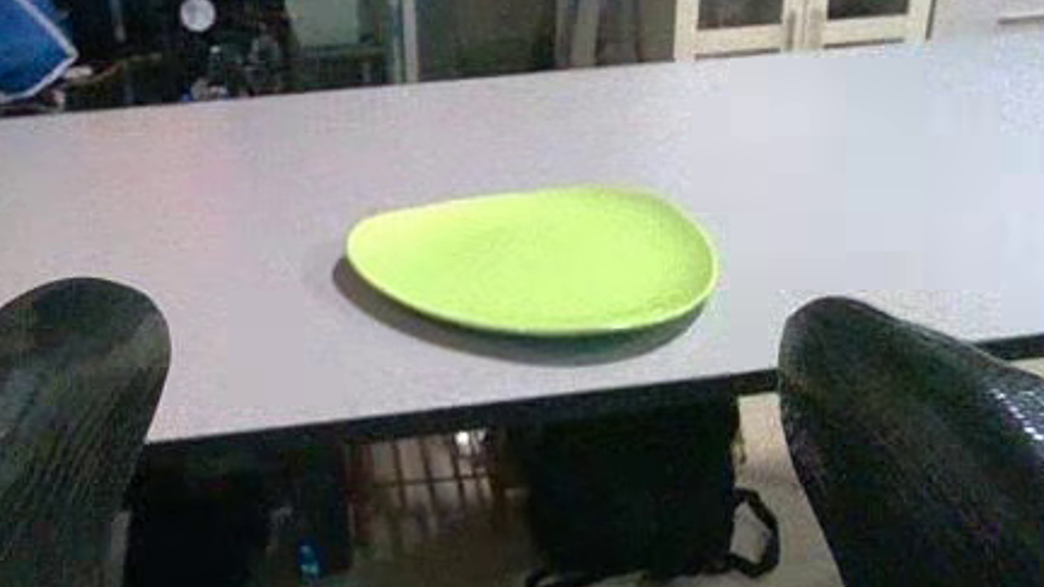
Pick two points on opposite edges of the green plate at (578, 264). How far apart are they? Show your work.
Physical size ~ 20.3 cm
Endpoints: (346, 264), (718, 264)
Apparent size = 718 - 346 = 372 px
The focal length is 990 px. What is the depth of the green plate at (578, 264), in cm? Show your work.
Depth = focal length * physical size / apparent size = 990 * 20.3 / 372 = 54.0 cm
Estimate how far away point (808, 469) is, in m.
0.098
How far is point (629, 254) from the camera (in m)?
0.560
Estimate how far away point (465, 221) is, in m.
0.620
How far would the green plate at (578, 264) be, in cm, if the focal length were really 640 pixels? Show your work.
Depth = focal length * physical size / apparent size = 640 * 20.3 / 372 = 34.9 cm
